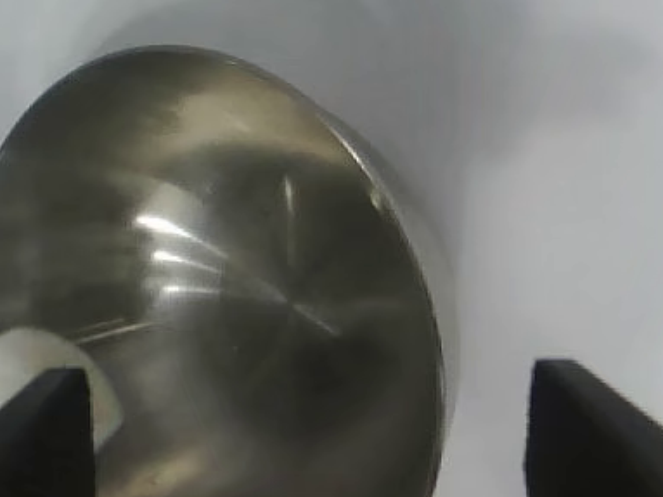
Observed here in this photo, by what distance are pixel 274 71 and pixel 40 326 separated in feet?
0.452

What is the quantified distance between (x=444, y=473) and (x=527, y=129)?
0.131m

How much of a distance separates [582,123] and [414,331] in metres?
0.094

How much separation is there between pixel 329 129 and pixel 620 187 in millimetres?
107

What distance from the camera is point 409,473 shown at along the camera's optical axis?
0.310 meters

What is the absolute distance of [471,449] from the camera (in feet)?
1.090

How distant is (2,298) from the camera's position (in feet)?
1.119

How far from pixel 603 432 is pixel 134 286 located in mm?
288

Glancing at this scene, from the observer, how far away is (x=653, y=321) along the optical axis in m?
0.303

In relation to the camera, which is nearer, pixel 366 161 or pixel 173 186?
pixel 366 161

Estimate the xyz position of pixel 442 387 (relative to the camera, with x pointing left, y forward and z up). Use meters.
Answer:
(-0.030, 0.246, -0.038)

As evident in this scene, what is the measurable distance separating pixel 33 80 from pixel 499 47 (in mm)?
223

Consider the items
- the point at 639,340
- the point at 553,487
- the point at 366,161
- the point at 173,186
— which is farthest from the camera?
the point at 173,186

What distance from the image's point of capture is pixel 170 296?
36.9 centimetres

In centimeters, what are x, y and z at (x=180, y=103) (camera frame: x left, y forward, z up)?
(5.7, 32.9, 5.5)

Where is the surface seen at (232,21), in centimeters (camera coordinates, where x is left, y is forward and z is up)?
(4.1, 36.4, 9.5)

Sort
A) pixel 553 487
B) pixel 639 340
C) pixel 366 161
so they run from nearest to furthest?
pixel 553 487 < pixel 366 161 < pixel 639 340

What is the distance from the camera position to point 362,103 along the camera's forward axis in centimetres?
34.1

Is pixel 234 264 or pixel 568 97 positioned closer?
pixel 568 97

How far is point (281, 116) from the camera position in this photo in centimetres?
33.6

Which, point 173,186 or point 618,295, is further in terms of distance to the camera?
point 173,186

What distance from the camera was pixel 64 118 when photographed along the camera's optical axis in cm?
31.6

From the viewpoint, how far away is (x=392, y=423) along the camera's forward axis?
331mm
